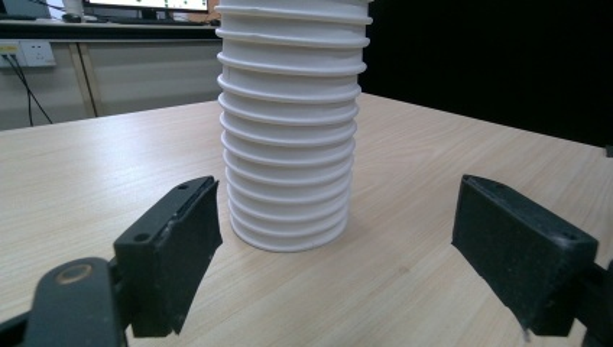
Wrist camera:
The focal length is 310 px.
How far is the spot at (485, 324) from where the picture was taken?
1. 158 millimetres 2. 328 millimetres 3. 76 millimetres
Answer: 1
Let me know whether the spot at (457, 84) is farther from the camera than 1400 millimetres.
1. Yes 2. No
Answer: 2
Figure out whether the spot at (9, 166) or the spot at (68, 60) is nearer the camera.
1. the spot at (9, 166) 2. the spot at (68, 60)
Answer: 1
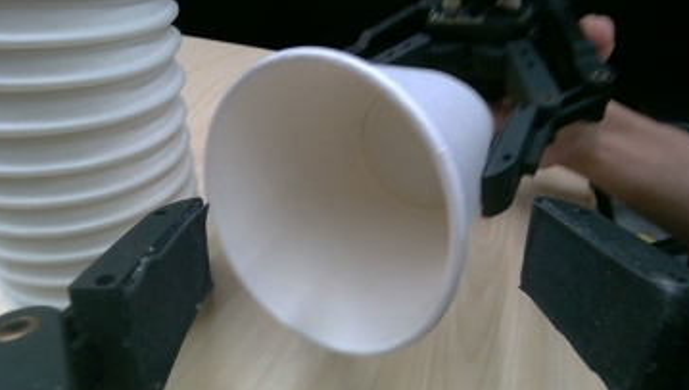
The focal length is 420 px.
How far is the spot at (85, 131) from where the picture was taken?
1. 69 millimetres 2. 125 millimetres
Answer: 2
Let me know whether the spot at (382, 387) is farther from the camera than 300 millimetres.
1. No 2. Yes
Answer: 1
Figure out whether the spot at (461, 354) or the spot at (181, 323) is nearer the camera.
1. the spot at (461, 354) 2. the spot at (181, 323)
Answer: 2
